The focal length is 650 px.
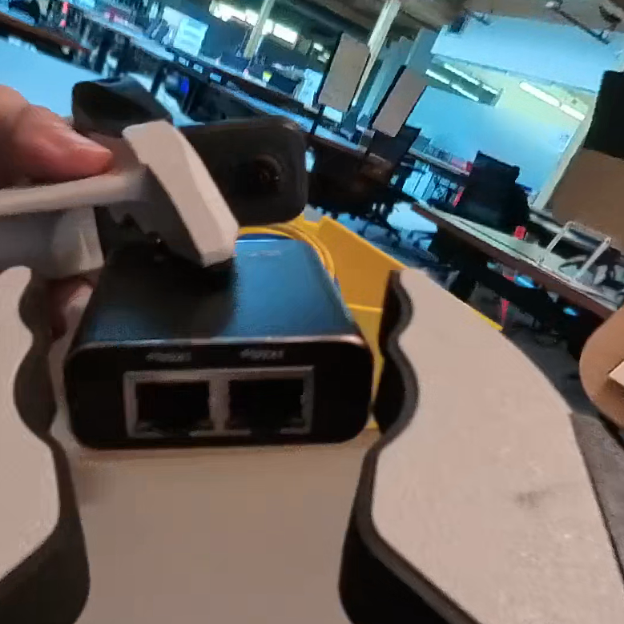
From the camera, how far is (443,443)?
8.8 cm

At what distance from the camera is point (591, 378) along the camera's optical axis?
494 mm

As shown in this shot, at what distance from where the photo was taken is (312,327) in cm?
11.1

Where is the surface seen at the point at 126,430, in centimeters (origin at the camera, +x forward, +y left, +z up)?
(10.7, 3.2, -2.0)

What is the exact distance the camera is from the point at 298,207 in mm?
279

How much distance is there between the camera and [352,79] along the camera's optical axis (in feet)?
10.201

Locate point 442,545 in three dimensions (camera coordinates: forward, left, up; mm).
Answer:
(74, -13, -26)

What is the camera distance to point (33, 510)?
7.1 centimetres

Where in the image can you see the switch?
[219,374]

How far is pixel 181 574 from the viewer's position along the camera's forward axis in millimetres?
270

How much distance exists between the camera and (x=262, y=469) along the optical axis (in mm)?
376
